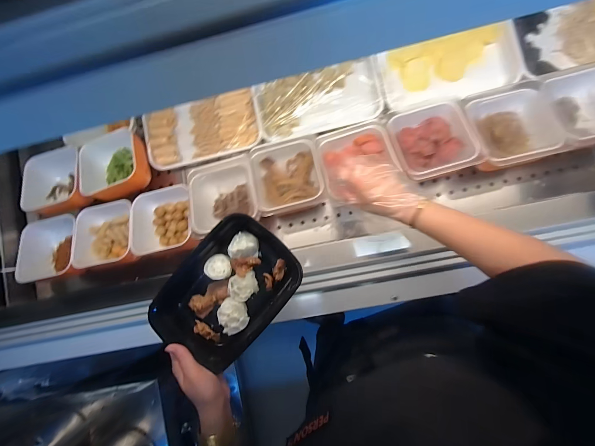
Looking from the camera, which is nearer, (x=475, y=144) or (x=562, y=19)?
(x=475, y=144)

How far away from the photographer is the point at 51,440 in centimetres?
61.9

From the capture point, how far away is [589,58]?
65.0 centimetres

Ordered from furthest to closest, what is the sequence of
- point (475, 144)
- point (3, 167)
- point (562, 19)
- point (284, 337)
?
point (284, 337) > point (3, 167) > point (562, 19) > point (475, 144)

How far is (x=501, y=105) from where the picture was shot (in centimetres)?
62.4

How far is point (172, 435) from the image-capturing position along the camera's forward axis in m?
0.668

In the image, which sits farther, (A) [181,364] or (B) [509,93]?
(B) [509,93]

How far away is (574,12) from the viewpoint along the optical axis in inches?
25.17

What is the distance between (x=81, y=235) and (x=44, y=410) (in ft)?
1.316

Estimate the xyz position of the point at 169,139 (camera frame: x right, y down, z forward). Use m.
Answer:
(-0.326, -0.213, 0.737)

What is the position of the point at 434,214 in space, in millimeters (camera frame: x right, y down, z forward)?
(186, -11, 392)

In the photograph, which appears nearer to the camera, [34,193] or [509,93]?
[509,93]

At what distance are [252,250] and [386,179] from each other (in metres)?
0.218

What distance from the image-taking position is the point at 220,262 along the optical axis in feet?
1.335

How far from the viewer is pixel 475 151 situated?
22.53 inches

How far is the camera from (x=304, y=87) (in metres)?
0.698

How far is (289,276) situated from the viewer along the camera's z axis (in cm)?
40.7

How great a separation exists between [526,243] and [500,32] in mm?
582

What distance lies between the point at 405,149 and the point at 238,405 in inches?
47.39

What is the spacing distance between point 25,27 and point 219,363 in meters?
0.693

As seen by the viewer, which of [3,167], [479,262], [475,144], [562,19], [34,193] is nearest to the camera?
[479,262]

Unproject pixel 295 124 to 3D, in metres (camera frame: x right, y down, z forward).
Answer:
(-0.005, -0.240, 0.708)

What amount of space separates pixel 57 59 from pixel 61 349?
651 mm
